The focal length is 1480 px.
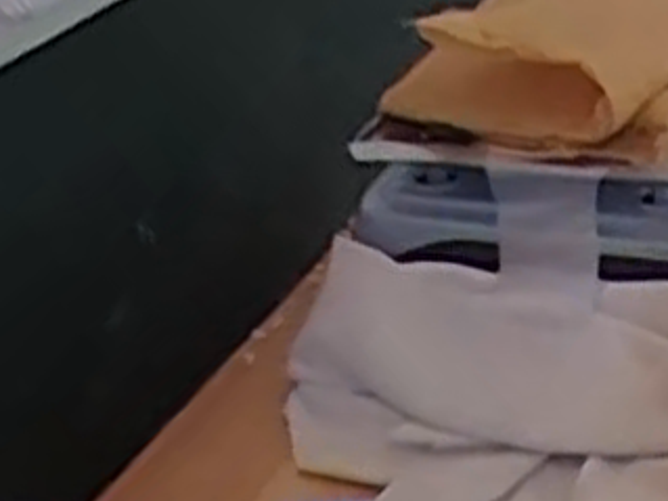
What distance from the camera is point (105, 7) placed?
1035mm

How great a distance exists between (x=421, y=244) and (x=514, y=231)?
7.0cm

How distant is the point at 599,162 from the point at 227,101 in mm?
401

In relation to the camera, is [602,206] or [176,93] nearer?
[602,206]

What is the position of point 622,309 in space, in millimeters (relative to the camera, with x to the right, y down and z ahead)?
(160, 32, 811)

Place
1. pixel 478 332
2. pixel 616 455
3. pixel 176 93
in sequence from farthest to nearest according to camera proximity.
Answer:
pixel 176 93, pixel 478 332, pixel 616 455

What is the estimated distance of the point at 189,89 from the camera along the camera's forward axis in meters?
1.136

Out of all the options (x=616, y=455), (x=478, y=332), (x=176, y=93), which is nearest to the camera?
(x=616, y=455)

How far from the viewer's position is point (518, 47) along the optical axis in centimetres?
87.5

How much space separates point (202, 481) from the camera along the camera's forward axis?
2.738 feet

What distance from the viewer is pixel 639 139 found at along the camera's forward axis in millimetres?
863

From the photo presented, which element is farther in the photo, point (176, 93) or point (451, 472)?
point (176, 93)

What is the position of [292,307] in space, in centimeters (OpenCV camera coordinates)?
(-2.7, 3.8, 98.4)

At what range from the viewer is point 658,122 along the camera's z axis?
865mm

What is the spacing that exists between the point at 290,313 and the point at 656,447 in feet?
1.005

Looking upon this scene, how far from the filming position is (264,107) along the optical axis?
1225 millimetres

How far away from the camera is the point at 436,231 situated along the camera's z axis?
0.902 metres

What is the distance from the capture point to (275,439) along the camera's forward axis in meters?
0.883

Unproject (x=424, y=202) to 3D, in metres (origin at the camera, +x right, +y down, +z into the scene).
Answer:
(0.056, -0.030, 0.920)

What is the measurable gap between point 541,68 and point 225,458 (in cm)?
29.8

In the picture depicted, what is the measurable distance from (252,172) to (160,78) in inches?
5.70

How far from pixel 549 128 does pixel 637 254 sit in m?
0.095
